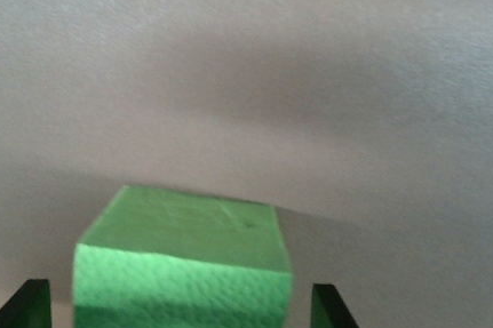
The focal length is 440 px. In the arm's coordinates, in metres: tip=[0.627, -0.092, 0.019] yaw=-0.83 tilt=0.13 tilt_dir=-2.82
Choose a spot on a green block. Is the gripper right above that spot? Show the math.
Green block: at (179, 305)
Going straight down, the gripper lands at: (181, 306)
Offset right in the picture ≈ 0.004 m
Offset up in the picture ≈ 0.024 m
Picture right, in the arm's axes = (cos(yaw), sin(yaw)) = (cos(-0.83), sin(-0.83)) = (0.675, -0.738)
Picture up, in the arm's axes = (-sin(yaw), cos(yaw)) = (0.738, 0.675)
Move = offset right * picture right + offset up * picture up = 0.004 * (0.675, -0.738) + 0.024 * (0.738, 0.675) = (0.020, 0.013) m
Goal = tip + move = (0.627, -0.092) + (0.020, 0.013) = (0.647, -0.079) m
Distance to move = sqrt(0.020^2 + 0.013^2) = 0.024 m
Lined up (within 0.02 m)? 0.024 >= 0.02, so no
